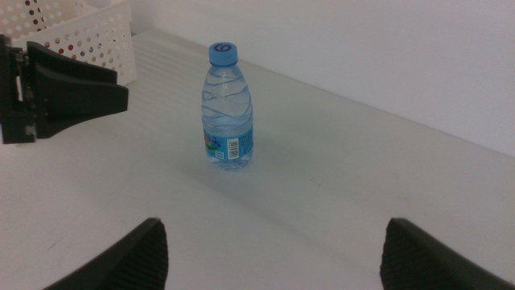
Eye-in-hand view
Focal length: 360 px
What's the remaining forward stroke to the bottle at pixel x=226, y=95? Report lengths in inches. Return JSON.
Answer:
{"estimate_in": 11.7}
left or right of the jaws: the bottle at pixel x=226, y=95
Return JSON.
Answer:
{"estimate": "left"}
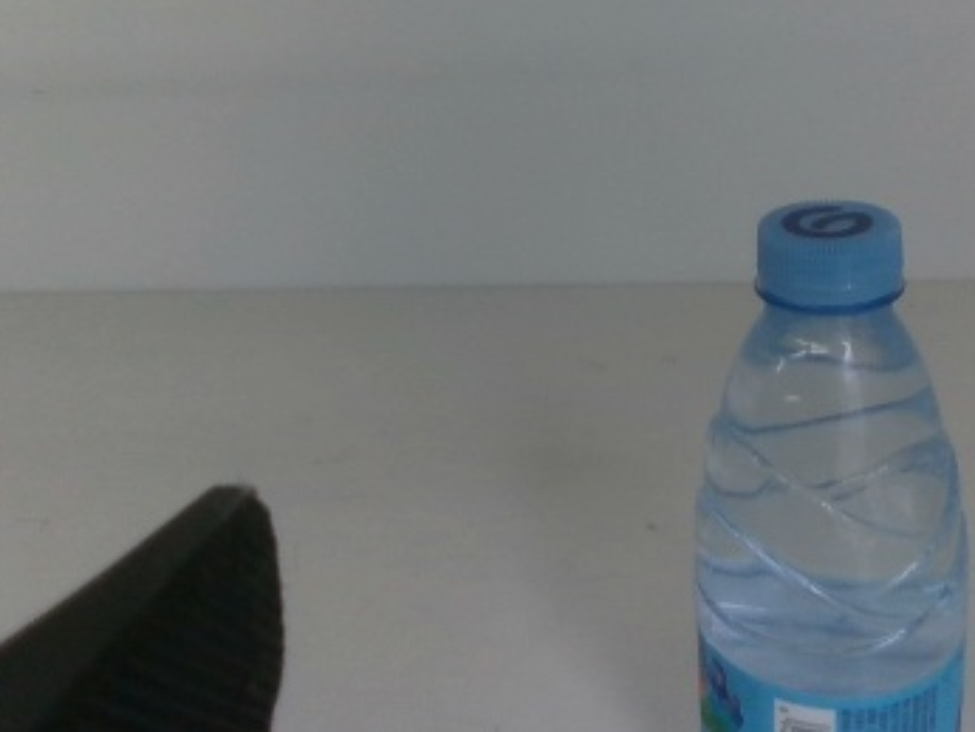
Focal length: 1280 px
What's the remaining forward stroke to the bottle at pixel x=829, y=510? Report lengths in inches. Return JSON.
Answer:
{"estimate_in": 5.4}
left or right of the jaws: the bottle at pixel x=829, y=510
Return JSON.
Answer:
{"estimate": "right"}
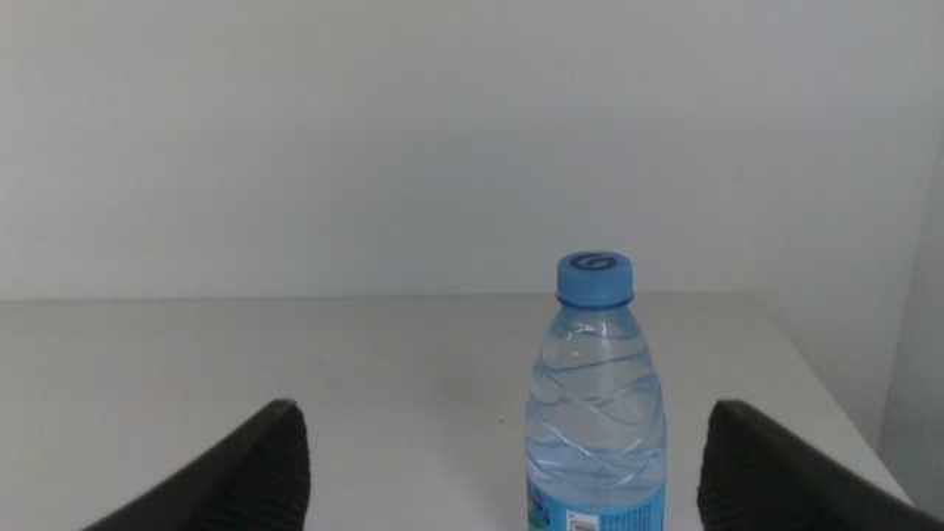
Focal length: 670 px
What's the remaining forward stroke to the bottle at pixel x=595, y=418? Report lengths in inches. Return JSON.
Answer:
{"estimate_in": 5.4}
left or right of the jaws: the bottle at pixel x=595, y=418
Return JSON.
Answer:
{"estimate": "right"}
